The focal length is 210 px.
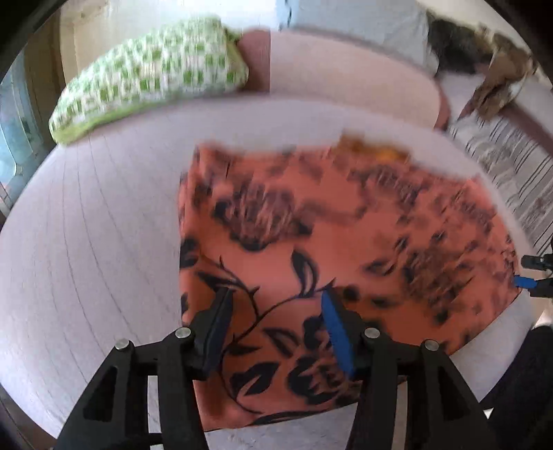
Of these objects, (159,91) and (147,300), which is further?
(159,91)

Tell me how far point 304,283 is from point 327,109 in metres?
0.484

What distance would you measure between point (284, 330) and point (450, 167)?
1.856 ft

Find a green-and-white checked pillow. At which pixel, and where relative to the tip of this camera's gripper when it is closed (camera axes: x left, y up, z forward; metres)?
(149, 80), offset (0.265, 0.363, 0.164)

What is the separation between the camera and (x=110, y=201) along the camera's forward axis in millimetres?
193

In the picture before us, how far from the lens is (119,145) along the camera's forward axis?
10.65 inches

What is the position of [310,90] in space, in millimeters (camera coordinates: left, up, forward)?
(-95, 406, 487)

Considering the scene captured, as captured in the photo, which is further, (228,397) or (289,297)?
(289,297)

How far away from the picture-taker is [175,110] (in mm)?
361

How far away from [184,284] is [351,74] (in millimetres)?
666

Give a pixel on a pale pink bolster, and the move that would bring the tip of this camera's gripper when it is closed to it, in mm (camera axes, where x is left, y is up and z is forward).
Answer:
(346, 69), offset (-202, 519, 322)

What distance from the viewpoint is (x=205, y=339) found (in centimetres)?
7.4

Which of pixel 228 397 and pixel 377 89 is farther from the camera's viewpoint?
pixel 377 89

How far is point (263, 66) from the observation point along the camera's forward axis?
1.428 feet

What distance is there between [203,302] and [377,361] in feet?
0.319

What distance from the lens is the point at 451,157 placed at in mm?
439

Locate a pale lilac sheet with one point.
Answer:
(86,225)

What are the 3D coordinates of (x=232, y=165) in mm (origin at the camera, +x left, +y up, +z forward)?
(44, 71, 200)

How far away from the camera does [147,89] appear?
0.307 m

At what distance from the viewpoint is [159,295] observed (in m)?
0.142
